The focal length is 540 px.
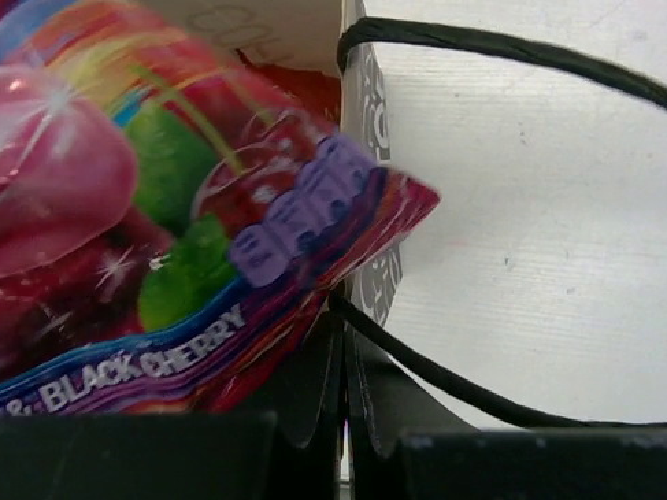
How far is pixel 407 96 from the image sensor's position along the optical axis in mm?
323

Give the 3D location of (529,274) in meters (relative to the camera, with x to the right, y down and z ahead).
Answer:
(0.122, 0.015, 0.330)

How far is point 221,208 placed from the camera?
0.100 meters

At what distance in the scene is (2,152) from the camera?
0.089 metres

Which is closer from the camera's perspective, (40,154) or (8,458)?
(8,458)

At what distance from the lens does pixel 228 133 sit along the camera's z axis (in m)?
0.099

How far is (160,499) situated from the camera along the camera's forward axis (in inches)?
1.21

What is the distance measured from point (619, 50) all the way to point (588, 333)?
6.63 inches

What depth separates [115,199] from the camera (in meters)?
0.096

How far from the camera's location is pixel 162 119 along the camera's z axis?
0.315 feet

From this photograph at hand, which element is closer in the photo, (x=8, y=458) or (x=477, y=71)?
(x=8, y=458)

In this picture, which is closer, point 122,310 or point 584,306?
point 122,310

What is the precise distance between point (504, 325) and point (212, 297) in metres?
0.274

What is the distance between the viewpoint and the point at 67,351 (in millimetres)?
102

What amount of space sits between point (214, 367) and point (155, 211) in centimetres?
3.2

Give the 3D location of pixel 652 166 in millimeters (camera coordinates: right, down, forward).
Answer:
(186, -49, 307)

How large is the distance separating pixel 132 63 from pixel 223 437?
83 mm
